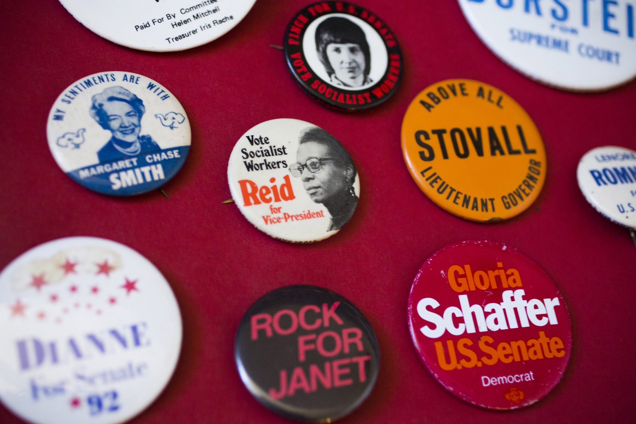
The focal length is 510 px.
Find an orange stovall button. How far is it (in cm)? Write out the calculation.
Position in the image: (474, 150)
Endpoints: (415, 97), (531, 203)
Apparent size = sqrt((531 - 415)^2 + (203 - 97)^2) = 157 px
Real size: about 5.1 cm
Depth = focal length * real size / apparent size = 510 * 5.1 / 157 = 16.6 cm
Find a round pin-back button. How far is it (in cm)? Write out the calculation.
Position in the image: (489, 325)
Endpoints: (433, 255), (546, 393)
Apparent size = sqrt((546 - 433)^2 + (393 - 255)^2) = 178 px
Real size: about 5.1 cm
Depth = focal length * real size / apparent size = 510 * 5.1 / 178 = 14.6 cm
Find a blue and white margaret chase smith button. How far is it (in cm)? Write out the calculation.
Position in the image: (119, 133)
Endpoints: (47, 121), (189, 145)
Apparent size = sqrt((189 - 47)^2 + (145 - 121)^2) = 144 px
Real size: about 3.9 cm
Depth = focal length * real size / apparent size = 510 * 3.9 / 144 = 13.8 cm
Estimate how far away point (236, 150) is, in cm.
14.5
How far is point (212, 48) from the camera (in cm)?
16.0
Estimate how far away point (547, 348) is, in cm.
14.7
